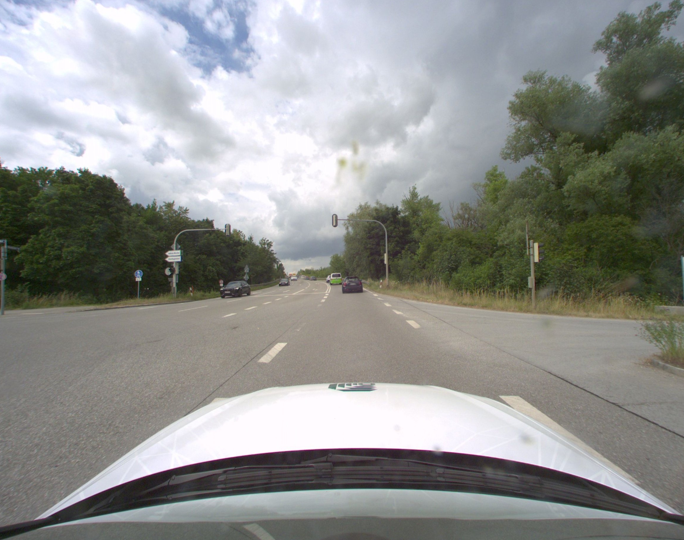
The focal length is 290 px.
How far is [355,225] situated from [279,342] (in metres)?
37.7

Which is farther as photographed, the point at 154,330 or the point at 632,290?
the point at 632,290

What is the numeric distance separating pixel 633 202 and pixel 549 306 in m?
11.3

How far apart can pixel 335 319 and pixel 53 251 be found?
2583 cm

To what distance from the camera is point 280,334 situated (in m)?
7.65

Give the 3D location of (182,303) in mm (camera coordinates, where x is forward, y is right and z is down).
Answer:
(21588, -11845, 2505)

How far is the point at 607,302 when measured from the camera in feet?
42.6

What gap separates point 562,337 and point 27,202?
4009 cm

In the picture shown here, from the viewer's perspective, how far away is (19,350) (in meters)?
6.60

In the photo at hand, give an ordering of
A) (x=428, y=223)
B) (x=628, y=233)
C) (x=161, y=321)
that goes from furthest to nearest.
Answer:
1. (x=428, y=223)
2. (x=628, y=233)
3. (x=161, y=321)

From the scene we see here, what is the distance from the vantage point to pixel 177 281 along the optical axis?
42.1 meters

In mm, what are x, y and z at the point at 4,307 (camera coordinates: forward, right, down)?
(16727, -19195, 2097)

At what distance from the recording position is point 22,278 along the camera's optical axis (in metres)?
26.4

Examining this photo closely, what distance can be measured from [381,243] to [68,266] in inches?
1170

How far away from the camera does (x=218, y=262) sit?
170 feet

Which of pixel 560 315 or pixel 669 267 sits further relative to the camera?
pixel 669 267

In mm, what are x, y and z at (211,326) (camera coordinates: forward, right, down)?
(9410, -4253, 1813)

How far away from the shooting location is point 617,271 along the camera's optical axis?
45.8 ft

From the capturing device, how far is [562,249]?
18.2 m

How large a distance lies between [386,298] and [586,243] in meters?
12.8

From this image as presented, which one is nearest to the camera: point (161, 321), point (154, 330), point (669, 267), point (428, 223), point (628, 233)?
point (154, 330)

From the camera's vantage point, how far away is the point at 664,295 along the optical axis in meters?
13.3

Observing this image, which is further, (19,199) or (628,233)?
(19,199)
